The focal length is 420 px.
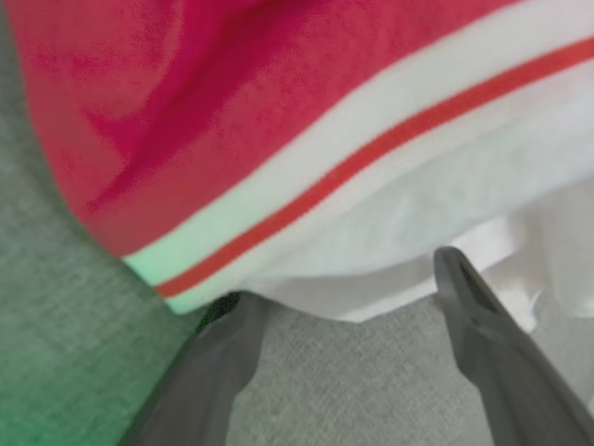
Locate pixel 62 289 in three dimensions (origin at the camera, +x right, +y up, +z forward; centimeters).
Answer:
(-3.8, -1.1, 7.4)

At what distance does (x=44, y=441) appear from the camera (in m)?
0.08

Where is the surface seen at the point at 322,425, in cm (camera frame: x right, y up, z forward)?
(0.6, -4.8, 10.2)

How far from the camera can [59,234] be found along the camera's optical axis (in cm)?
7.2

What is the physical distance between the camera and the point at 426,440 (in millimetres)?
123

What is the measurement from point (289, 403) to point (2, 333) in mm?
56

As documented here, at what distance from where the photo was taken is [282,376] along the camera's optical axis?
95 mm

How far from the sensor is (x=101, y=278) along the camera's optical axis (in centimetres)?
7.6

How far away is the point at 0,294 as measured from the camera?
70mm

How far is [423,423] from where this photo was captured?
120 mm

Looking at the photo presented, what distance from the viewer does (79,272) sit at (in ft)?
0.24
